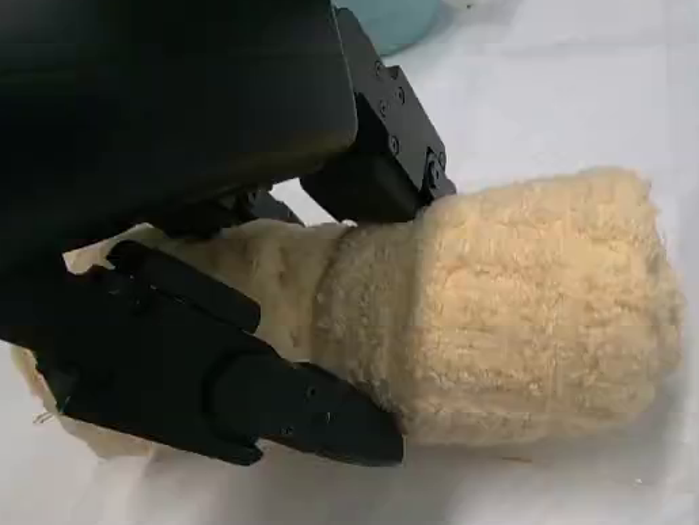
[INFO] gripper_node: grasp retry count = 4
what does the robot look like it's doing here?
The gripper seems to be grasping or handling a rolled-up piece of cloth on a white surface.

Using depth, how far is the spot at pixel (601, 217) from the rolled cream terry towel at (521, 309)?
2.7 cm.

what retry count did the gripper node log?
The gripper node logged a grasp retry count of 4.

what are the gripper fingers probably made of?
black metal or hard plastic

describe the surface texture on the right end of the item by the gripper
It's fuzzy and bumpy, with a ribbed pile.

